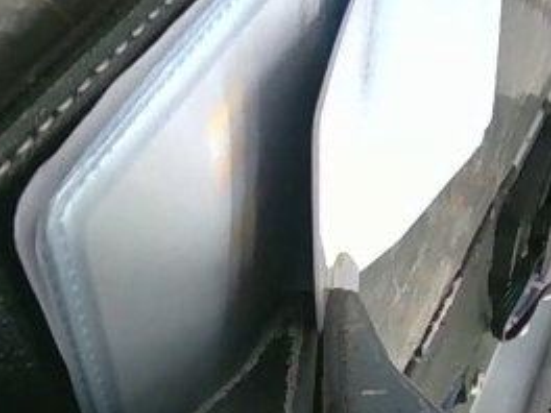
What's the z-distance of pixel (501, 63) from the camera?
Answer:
~293 mm
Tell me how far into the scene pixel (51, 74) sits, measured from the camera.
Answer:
~86 mm
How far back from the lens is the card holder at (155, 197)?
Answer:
~101 mm
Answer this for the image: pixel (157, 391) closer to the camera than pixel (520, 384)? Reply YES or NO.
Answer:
YES
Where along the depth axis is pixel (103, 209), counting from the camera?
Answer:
~92 mm
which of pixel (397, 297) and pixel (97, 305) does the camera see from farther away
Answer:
pixel (397, 297)
